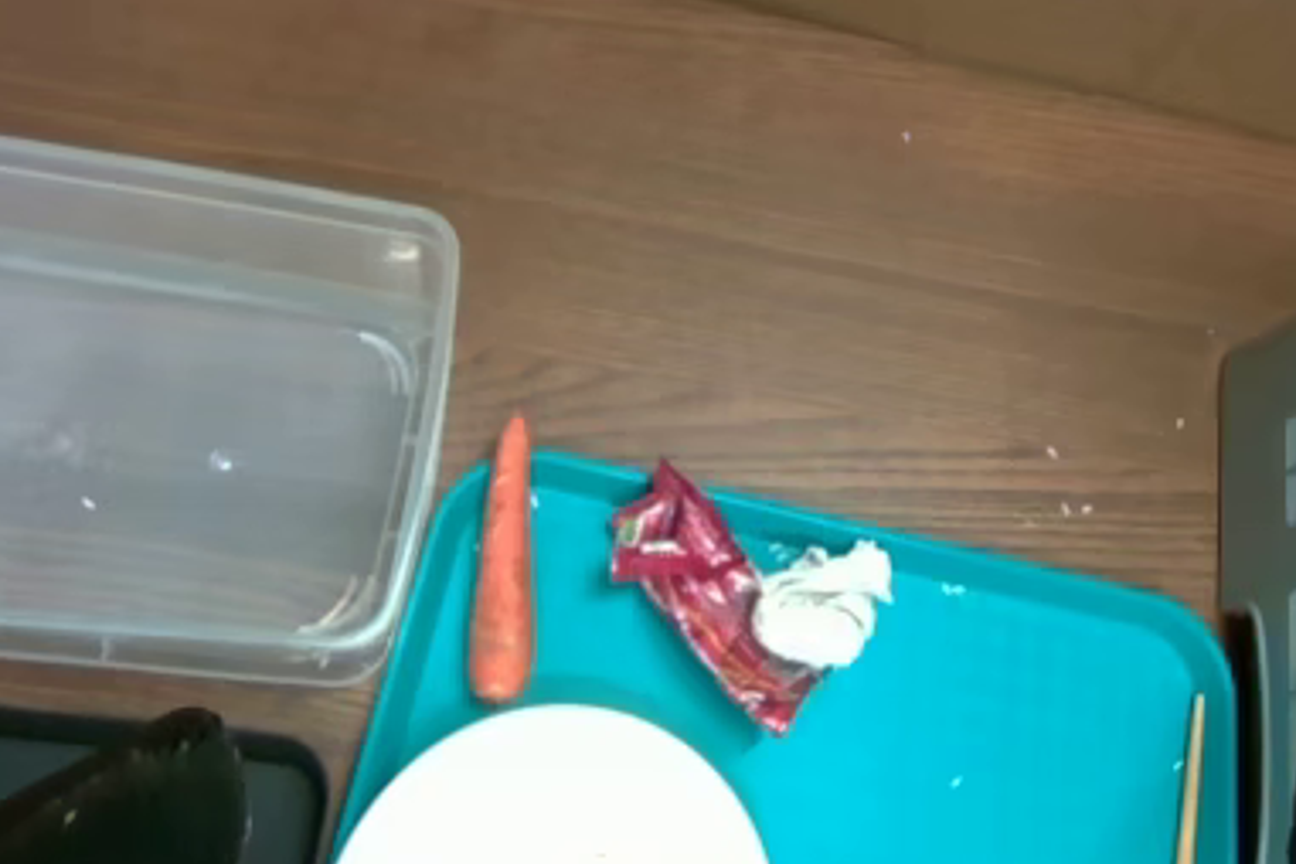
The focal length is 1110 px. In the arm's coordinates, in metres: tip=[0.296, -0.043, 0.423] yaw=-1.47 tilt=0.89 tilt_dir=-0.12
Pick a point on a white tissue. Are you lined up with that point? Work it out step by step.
White tissue: at (818, 600)
Spot straight below the gripper: (508, 830)
Gap right in the picture ≈ 0.131 m
Gap up in the picture ≈ 0.102 m
Picture right, in the arm's axes = (cos(yaw), sin(yaw)) = (cos(-1.47), sin(-1.47)) = (0.101, -0.995)
Picture up, in the arm's axes = (-sin(yaw), cos(yaw)) = (0.995, 0.101)
Move = gap right × picture right + gap up × picture up = 0.131 × (0.101, -0.995) + 0.102 × (0.995, 0.101) = (0.115, -0.120) m
Goal = tip + move = (0.296, -0.043) + (0.115, -0.120) = (0.411, -0.163) m
Length of the move = √(0.115² + (-0.120)²) = 0.166 m
Lined up (within 0.02 m)? 0.166 ≥ 0.02, so no
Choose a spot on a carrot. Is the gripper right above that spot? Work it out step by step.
Carrot: at (501, 637)
Spot straight below the gripper: (508, 830)
Gap right in the picture ≈ -0.011 m
Gap up in the picture ≈ 0.078 m
Picture right, in the arm's axes = (cos(yaw), sin(yaw)) = (cos(-1.47), sin(-1.47)) = (0.101, -0.995)
Picture up, in the arm's axes = (-sin(yaw), cos(yaw)) = (0.995, 0.101)
Move = gap right × picture right + gap up × picture up = -0.011 × (0.101, -0.995) + 0.078 × (0.995, 0.101) = (0.076, 0.019) m
Goal = tip + move = (0.296, -0.043) + (0.076, 0.019) = (0.372, -0.024) m
Length of the move = √(0.076² + 0.019²) = 0.078 m
Lined up (within 0.02 m)? 0.078 ≥ 0.02, so no
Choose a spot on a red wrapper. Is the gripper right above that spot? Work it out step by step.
Red wrapper: at (675, 552)
Spot straight below the gripper: (508, 830)
Gap right in the picture ≈ 0.062 m
Gap up in the picture ≈ 0.120 m
Picture right, in the arm's axes = (cos(yaw), sin(yaw)) = (cos(-1.47), sin(-1.47)) = (0.101, -0.995)
Picture up, in the arm's axes = (-sin(yaw), cos(yaw)) = (0.995, 0.101)
Move = gap right × picture right + gap up × picture up = 0.062 × (0.101, -0.995) + 0.120 × (0.995, 0.101) = (0.126, -0.050) m
Goal = tip + move = (0.296, -0.043) + (0.126, -0.050) = (0.422, -0.093) m
Length of the move = √(0.126² + (-0.050)²) = 0.136 m
Lined up (within 0.02 m)? 0.136 ≥ 0.02, so no
